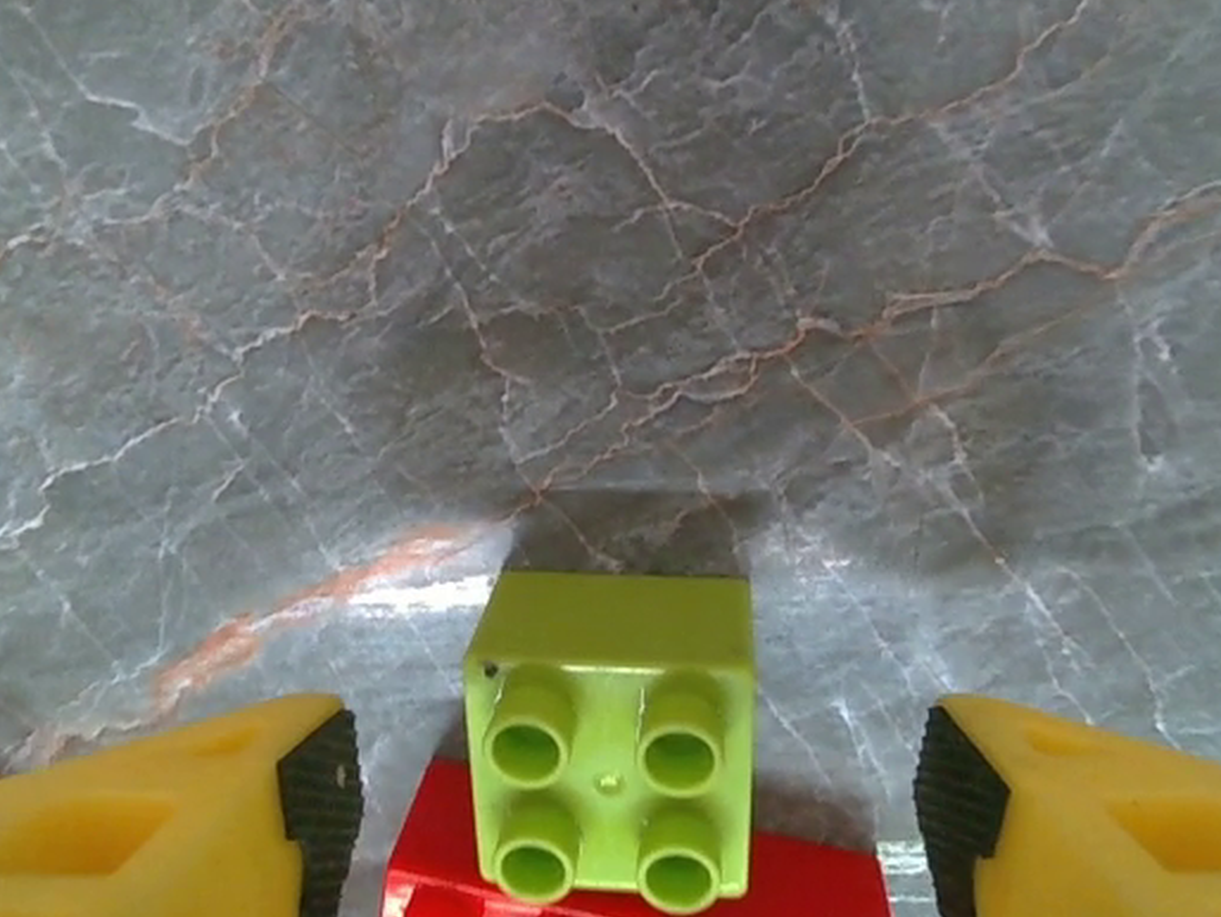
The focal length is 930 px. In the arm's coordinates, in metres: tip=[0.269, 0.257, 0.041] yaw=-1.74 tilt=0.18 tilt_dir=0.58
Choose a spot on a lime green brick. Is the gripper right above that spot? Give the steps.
Lime green brick: pixel (611, 685)
Going straight down, the gripper lands at: (644, 701)
Error right in the image ~ -0.004 m
Error up in the image ~ 0.001 m
Image right, in the arm's axes = (cos(yaw), sin(yaw)) = (cos(-1.74), sin(-1.74)) = (-0.168, -0.986)
Image up, in the arm's axes = (-sin(yaw), cos(yaw)) = (0.986, -0.168)
Move = error right * image right + error up * image up = -0.004 * (-0.168, -0.986) + 0.001 * (0.986, -0.168) = (0.002, 0.004) m
Target = tip + move = (0.269, 0.257) + (0.002, 0.004) = (0.271, 0.261) m
Length of the move = sqrt(0.002**2 + 0.004**2) = 0.004 m
Lined up (within 0.02 m)? 0.004 < 0.02, so yes
